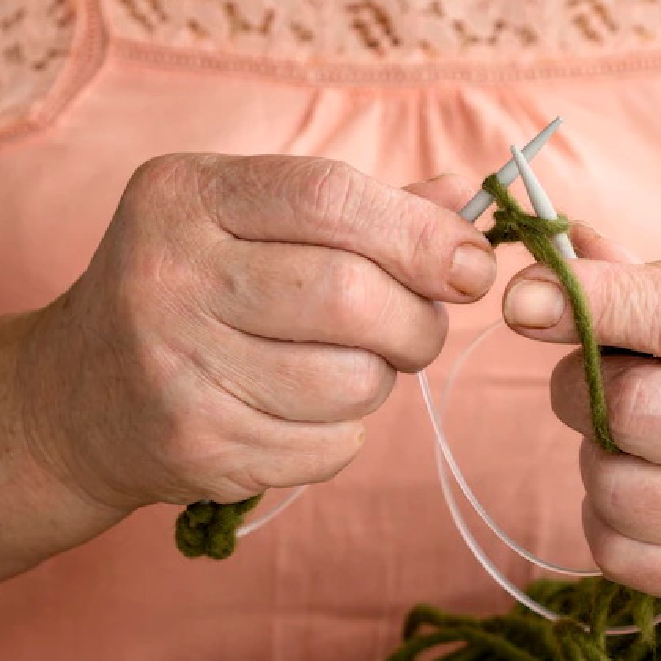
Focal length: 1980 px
**Question:** depth check: the white knitting needle at (x=542, y=202) vs the spot at (x=18, y=271), which is farther
Options: the white knitting needle at (x=542, y=202) | the spot at (x=18, y=271)
**Answer:** the spot at (x=18, y=271)

**Question:** distance camera the spot at (x=553, y=317)
Options: 51 cm | 83 cm
**Answer:** 51 cm

**Question:** Depth of the circular knitting needle at (x=507, y=173) from the viewer?
Options: 96 cm | 54 cm
**Answer:** 54 cm

